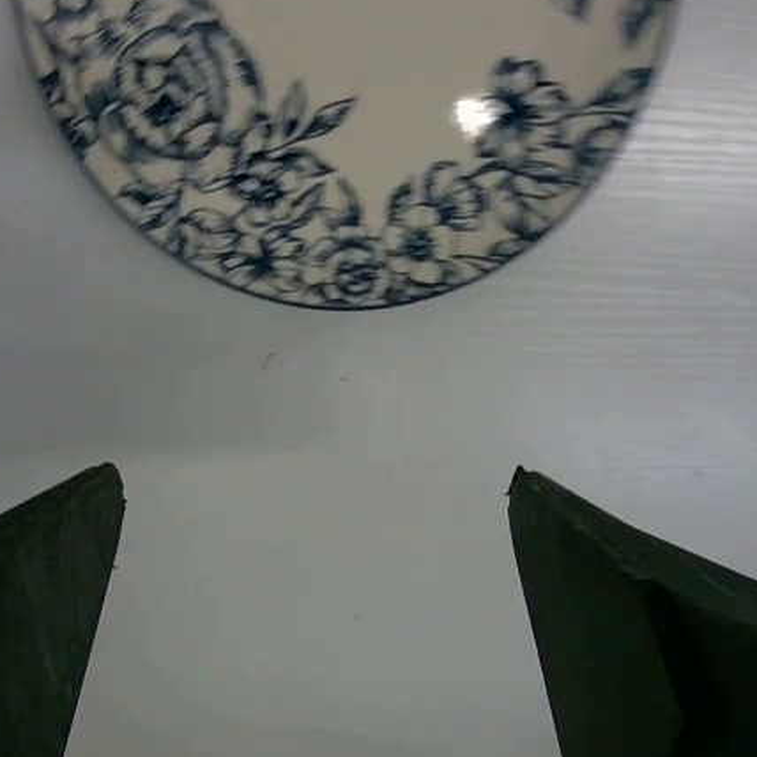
forward reach from the fingertips to the floral plate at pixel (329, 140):
15.3 cm
the floral plate side-to-side offset relative to the gripper:
right: 0.2 cm
